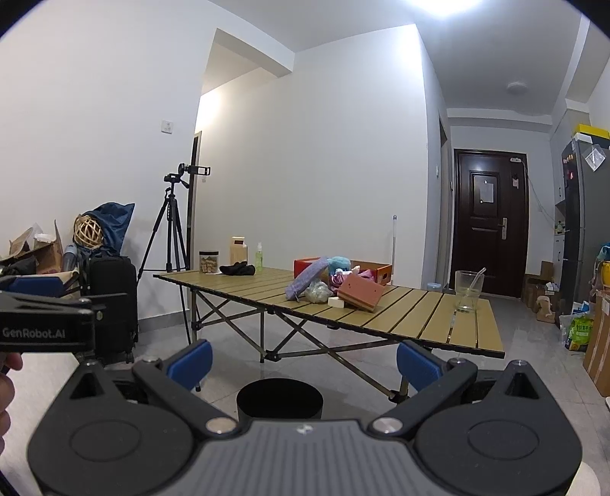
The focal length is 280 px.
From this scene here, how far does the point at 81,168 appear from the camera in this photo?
1.151 meters

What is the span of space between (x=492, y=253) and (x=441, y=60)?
270.2 cm

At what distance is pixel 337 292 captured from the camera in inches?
27.37

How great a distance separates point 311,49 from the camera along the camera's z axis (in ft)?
7.643

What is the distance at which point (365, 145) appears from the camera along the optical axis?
214.8cm

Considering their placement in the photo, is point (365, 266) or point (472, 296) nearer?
point (472, 296)

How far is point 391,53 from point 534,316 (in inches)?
120.03

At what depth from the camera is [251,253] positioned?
9.716 feet

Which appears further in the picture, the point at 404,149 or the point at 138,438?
the point at 404,149

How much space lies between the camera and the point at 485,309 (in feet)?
2.353

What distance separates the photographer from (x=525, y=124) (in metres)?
2.758

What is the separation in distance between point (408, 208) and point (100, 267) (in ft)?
6.664

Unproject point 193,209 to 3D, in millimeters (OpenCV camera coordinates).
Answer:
(-1529, -885, 3566)

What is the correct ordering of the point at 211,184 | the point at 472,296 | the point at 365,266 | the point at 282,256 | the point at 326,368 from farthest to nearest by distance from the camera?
the point at 211,184 → the point at 282,256 → the point at 326,368 → the point at 365,266 → the point at 472,296

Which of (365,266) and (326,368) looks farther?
(326,368)

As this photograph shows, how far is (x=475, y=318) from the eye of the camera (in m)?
0.627

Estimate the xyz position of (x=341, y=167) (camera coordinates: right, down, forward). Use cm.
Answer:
(30.2, -91.8, 229.0)

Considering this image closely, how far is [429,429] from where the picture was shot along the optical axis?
0.171ft

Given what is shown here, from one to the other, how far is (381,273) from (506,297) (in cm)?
358.3

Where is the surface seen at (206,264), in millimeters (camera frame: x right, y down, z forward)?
(-417, -42, 1135)

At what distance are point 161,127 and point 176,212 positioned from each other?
66.3 centimetres

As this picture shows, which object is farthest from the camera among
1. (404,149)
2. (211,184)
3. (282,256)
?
(211,184)

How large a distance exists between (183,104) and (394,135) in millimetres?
1630
